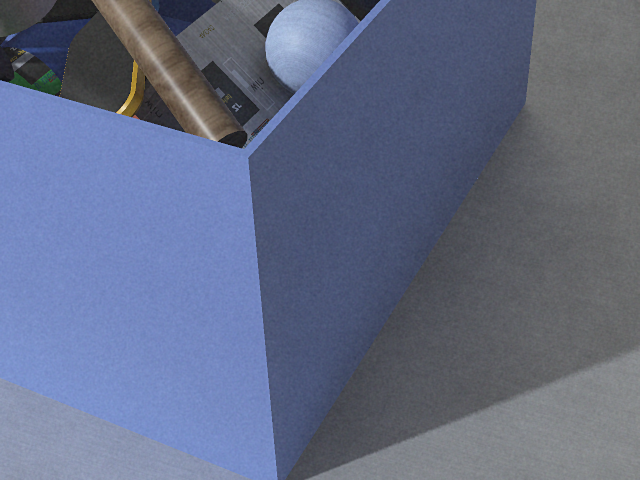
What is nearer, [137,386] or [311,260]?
[311,260]

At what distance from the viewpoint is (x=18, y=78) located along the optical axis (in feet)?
2.530

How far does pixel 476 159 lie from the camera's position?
0.774 m

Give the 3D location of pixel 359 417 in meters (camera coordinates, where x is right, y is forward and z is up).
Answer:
(0.022, 0.629, -0.100)

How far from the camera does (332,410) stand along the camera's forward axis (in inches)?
24.96

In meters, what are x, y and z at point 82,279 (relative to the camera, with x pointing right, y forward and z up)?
(-0.119, 0.557, -0.020)

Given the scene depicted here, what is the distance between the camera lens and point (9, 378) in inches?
25.82

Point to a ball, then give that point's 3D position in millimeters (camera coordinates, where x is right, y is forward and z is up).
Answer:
(305, 39), at (-8, 607, 109)

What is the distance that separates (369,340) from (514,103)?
0.255 meters

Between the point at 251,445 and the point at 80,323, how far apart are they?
11.0 centimetres

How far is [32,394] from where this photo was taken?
650 mm

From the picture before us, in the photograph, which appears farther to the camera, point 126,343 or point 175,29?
point 175,29

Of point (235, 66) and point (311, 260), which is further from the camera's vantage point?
point (235, 66)

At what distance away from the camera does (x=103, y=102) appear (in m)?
0.603

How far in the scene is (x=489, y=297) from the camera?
0.699 metres

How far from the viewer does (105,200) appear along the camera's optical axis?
0.510m

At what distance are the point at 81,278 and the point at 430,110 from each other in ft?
0.740

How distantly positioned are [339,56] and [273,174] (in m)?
0.069
